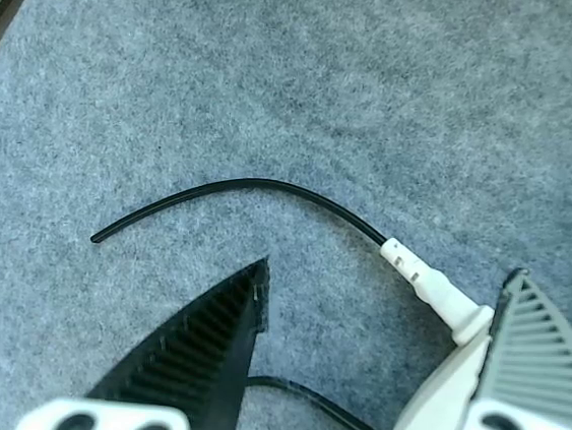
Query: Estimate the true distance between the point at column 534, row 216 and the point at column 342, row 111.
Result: ~7.5 cm
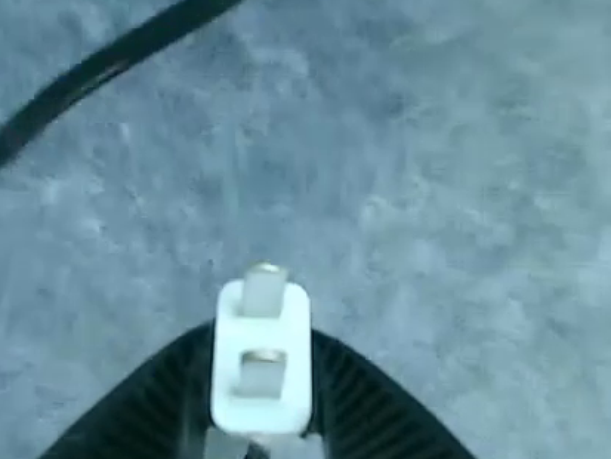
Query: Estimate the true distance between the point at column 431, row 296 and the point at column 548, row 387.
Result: ~3.6 cm
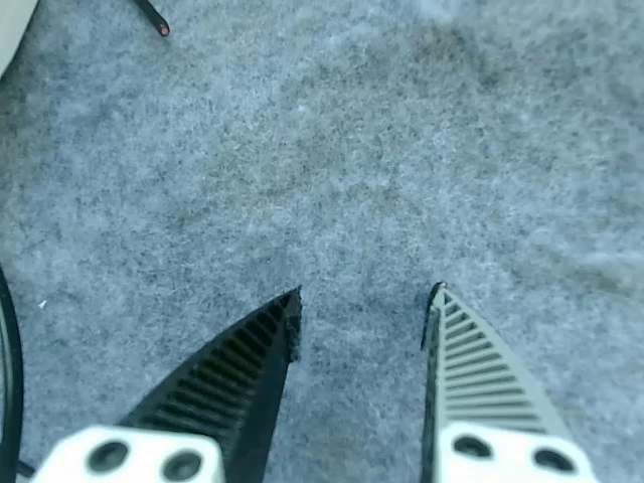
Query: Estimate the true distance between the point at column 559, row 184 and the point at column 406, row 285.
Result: ~5.5 cm
